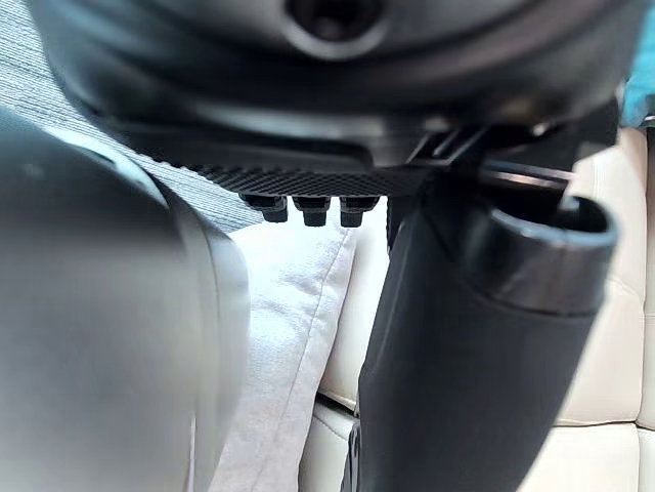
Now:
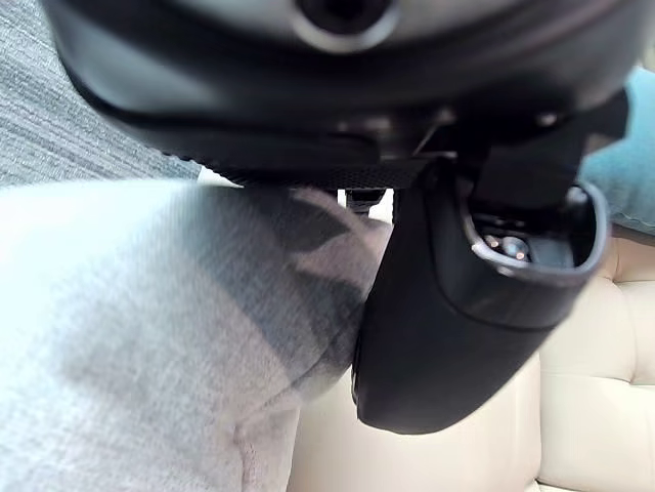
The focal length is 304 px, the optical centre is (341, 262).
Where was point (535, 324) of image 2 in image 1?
on the gripper
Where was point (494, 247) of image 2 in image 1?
moved
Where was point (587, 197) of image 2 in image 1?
on the gripper
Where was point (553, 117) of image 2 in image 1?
on the gripper
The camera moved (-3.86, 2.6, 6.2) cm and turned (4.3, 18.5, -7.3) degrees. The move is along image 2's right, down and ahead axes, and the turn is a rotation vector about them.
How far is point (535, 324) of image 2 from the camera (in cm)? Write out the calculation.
Same point in image 1: it moves with the camera, so can't triangulate
Depth by eye ~ 5.9 cm
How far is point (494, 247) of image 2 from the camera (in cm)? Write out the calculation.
Same point in image 1: it moved, so can't triangulate
Depth by eye ~ 5.7 cm
